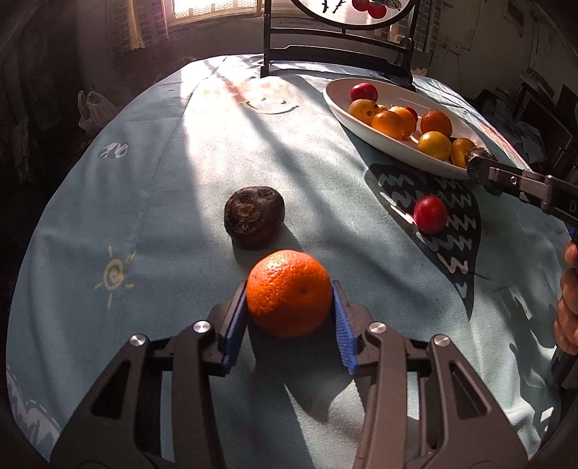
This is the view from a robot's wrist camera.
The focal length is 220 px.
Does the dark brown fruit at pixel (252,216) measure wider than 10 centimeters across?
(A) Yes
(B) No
B
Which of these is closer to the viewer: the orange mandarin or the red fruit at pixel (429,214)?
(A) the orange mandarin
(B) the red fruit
A
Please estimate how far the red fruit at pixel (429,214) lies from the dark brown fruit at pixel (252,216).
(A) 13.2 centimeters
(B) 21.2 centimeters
A
